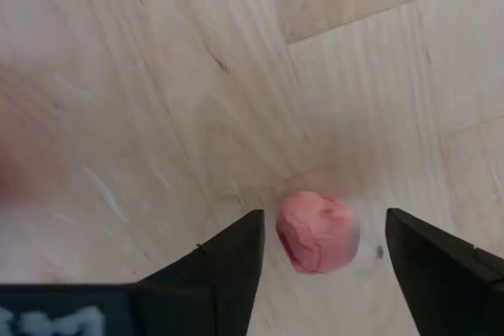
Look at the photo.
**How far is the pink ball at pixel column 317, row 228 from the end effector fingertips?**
0.011 metres

